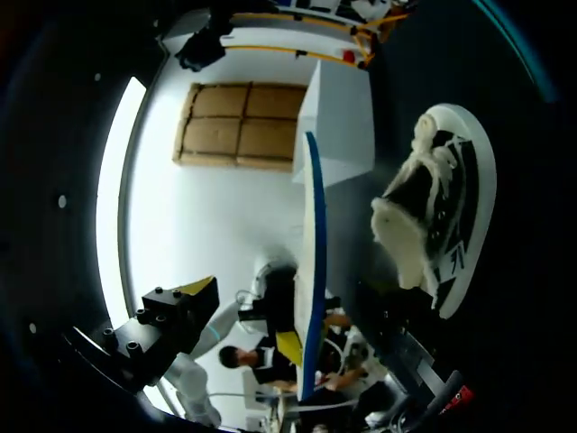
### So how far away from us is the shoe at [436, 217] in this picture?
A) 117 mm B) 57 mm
A) 117 mm

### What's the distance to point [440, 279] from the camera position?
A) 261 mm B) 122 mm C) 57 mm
B) 122 mm

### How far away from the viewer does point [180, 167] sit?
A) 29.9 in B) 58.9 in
B) 58.9 in

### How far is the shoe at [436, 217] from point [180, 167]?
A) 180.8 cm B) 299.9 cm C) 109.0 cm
A) 180.8 cm

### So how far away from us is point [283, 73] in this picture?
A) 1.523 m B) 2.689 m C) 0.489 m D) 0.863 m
A) 1.523 m

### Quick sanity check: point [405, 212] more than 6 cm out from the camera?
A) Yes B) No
A) Yes

